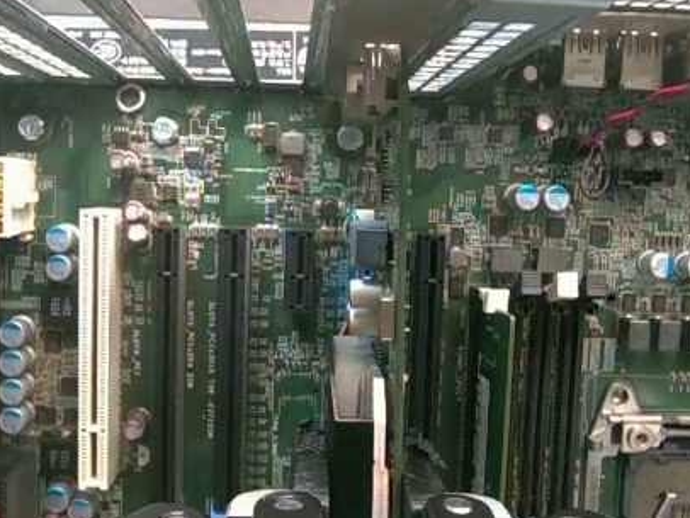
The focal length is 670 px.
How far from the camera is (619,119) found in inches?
8.36

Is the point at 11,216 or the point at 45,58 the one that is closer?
the point at 45,58

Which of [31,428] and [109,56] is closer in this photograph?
[109,56]

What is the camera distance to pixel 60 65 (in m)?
0.175

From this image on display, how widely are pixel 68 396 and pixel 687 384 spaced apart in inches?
8.05

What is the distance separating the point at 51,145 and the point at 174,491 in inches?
4.63

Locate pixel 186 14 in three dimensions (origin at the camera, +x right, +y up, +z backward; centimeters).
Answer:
(-5.0, 7.7, -20.7)

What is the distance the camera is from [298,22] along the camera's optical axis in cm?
20.9

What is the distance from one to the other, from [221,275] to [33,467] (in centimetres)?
8.4

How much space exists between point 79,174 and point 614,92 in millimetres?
171

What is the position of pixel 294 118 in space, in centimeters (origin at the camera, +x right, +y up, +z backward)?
(-1.6, 4.5, -21.1)

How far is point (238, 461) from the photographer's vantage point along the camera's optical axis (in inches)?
8.60

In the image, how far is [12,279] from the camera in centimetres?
20.7

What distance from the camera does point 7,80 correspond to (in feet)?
0.638

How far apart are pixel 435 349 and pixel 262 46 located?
0.365 ft

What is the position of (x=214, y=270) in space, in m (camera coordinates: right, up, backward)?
(-0.042, -0.004, -0.213)

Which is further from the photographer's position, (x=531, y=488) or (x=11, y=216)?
(x=531, y=488)

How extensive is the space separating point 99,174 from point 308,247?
70 mm

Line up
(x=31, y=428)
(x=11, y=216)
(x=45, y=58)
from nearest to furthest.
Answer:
(x=45, y=58), (x=11, y=216), (x=31, y=428)

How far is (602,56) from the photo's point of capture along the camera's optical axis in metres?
0.202

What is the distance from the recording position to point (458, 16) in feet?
0.381

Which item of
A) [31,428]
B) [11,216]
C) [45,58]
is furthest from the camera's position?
[31,428]

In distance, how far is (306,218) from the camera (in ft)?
0.702
